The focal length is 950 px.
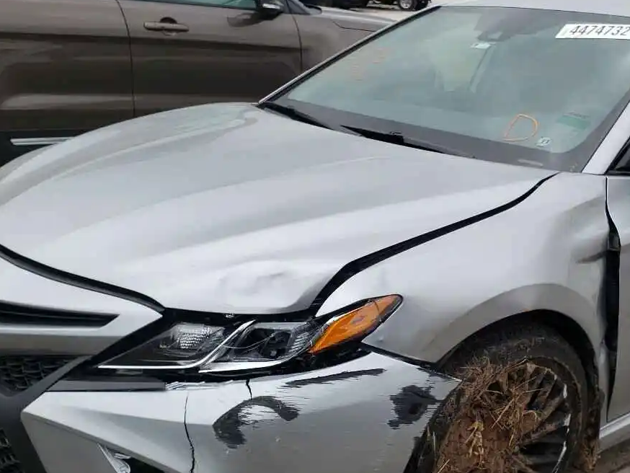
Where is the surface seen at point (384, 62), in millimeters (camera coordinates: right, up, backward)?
(263, 653, -3602)

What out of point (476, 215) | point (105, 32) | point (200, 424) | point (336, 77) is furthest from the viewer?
point (105, 32)

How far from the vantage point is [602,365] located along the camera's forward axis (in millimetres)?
2668

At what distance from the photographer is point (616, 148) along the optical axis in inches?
107

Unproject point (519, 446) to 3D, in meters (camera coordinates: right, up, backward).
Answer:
(0.56, -0.58, -2.56)

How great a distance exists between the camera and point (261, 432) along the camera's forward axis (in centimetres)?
202

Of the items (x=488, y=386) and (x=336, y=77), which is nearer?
(x=488, y=386)

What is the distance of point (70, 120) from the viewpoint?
5.36 m

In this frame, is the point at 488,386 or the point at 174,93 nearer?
the point at 488,386

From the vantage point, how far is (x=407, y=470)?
222cm

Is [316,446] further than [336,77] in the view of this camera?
No

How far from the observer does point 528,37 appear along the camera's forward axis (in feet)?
10.8

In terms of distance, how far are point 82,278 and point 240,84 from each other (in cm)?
383

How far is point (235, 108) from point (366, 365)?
1.75 meters

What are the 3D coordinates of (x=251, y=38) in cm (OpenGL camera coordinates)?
(-38, 119, -587)

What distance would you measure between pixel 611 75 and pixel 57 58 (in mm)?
3314

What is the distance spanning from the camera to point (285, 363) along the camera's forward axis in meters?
2.07

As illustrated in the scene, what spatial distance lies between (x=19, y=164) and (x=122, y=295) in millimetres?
1239

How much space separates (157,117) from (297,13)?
2697 mm

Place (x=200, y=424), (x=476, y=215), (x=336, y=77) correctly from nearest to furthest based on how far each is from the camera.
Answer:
(x=200, y=424) < (x=476, y=215) < (x=336, y=77)

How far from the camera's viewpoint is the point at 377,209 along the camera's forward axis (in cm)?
239

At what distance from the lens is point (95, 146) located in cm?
319

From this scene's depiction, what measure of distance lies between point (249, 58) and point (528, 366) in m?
3.84
